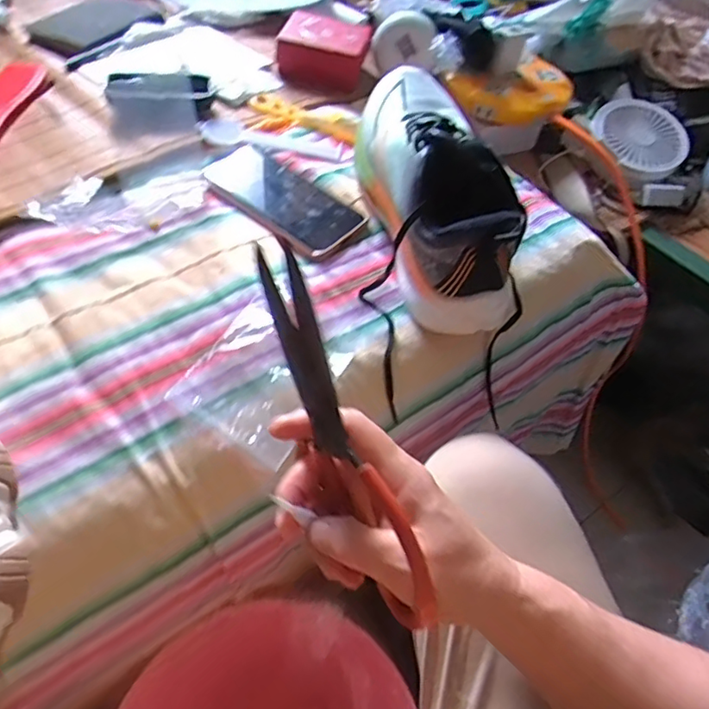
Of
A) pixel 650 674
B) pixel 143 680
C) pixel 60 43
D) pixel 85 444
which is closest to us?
pixel 650 674

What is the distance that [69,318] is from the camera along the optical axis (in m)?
0.472

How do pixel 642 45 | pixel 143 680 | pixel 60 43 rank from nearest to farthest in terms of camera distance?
pixel 143 680 → pixel 60 43 → pixel 642 45

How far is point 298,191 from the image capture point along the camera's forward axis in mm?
599

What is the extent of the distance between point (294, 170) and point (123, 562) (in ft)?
1.347

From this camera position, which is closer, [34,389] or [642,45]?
[34,389]

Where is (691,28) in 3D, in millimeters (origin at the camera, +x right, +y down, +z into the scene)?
(515, -499, 904)

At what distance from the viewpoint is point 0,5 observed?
814mm

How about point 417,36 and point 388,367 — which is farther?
point 417,36

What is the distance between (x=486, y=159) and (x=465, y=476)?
25.7 cm

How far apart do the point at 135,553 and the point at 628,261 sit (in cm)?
63.6

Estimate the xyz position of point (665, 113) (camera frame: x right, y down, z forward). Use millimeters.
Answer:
(417, -323, 793)

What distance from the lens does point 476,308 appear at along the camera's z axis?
49.3 centimetres

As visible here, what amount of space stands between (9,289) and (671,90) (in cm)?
87.8

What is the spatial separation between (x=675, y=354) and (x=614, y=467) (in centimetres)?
22.4

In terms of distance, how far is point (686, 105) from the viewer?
2.795ft

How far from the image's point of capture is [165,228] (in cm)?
54.6

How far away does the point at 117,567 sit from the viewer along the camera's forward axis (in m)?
0.409

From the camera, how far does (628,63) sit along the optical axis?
0.848 meters

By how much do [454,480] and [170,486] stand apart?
0.203 meters

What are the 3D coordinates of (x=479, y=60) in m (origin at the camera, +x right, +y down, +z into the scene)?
(0.167, -0.390, 0.786)

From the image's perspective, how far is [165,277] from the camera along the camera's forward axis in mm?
509

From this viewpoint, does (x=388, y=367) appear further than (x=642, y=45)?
No
